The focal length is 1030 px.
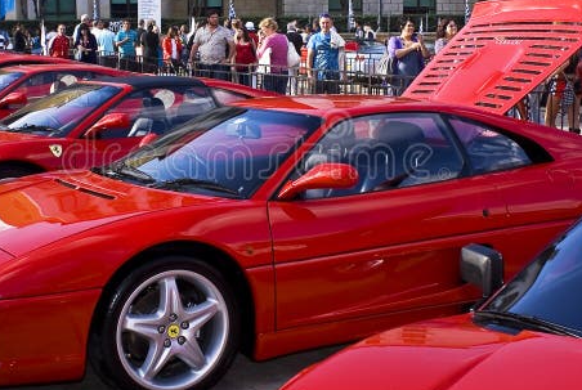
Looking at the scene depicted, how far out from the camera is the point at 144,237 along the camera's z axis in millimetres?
4750

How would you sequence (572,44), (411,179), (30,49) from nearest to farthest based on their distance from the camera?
(411,179)
(572,44)
(30,49)

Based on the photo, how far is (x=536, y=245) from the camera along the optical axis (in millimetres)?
5920

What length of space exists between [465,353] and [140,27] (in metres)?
22.3

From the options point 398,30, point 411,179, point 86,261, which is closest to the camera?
point 86,261

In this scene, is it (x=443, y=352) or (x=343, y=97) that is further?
(x=343, y=97)

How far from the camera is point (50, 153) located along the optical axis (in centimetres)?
786

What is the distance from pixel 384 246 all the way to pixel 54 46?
17.6 meters

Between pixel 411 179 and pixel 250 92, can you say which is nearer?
pixel 411 179

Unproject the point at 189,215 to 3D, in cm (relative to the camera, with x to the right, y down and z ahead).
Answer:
(-48, 10, 492)

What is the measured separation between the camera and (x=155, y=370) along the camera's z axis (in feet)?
15.9

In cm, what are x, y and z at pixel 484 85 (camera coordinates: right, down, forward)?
(164, -93, 876)

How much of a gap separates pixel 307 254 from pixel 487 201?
47.6 inches

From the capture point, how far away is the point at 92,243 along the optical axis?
466cm

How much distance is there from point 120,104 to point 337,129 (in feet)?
10.3

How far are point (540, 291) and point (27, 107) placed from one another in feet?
20.7

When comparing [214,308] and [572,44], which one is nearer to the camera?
[214,308]

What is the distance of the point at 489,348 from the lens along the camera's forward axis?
2976mm

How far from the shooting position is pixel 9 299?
14.6 feet

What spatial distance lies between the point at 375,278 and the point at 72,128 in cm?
359

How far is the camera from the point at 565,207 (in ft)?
19.8

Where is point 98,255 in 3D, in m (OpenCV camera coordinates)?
(-0.87, 0.27, 4.64)

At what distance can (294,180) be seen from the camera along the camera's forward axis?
5.24 m
